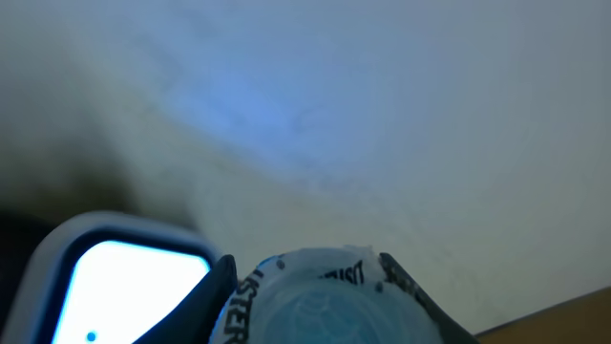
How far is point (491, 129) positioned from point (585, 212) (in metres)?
0.235

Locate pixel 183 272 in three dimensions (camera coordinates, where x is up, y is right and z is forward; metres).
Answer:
(-0.052, -0.060, 0.156)

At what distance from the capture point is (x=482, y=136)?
216 mm

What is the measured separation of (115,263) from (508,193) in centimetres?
29.8

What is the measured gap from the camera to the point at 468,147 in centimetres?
21.9

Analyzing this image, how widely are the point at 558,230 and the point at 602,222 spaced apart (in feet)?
0.244

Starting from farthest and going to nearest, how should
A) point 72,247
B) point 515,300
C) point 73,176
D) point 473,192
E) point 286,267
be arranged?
point 515,300
point 473,192
point 73,176
point 72,247
point 286,267

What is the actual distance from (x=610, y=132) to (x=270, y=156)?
28.8 centimetres

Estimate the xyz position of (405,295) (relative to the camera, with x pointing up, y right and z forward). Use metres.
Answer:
(-0.028, 0.023, 0.069)

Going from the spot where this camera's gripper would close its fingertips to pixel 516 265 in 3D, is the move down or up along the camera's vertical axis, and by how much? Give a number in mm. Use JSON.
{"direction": "down", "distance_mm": 86}

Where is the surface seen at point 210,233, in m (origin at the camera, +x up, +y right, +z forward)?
(-0.041, -0.060, 0.201)

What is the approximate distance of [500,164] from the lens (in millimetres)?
242

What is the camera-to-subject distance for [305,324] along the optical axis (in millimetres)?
74

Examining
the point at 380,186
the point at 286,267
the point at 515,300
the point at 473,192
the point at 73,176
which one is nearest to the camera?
the point at 286,267

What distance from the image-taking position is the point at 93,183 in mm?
161

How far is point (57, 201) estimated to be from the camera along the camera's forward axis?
162 mm

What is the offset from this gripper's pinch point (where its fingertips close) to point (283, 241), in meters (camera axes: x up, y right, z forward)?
(-0.017, -0.014, 0.131)

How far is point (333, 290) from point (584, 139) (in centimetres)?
29.0

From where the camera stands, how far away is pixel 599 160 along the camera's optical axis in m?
0.280

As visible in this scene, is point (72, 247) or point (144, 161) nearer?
point (72, 247)

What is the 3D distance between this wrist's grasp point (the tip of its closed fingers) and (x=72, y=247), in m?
0.097

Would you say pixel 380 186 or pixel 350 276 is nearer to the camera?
pixel 350 276

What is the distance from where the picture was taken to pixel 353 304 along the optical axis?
0.076 metres

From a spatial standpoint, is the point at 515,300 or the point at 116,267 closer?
the point at 116,267

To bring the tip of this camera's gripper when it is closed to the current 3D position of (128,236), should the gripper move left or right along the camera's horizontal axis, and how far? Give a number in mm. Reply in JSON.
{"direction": "left", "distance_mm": 82}

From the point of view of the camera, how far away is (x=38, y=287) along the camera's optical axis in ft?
0.362

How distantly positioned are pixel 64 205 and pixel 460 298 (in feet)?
1.495
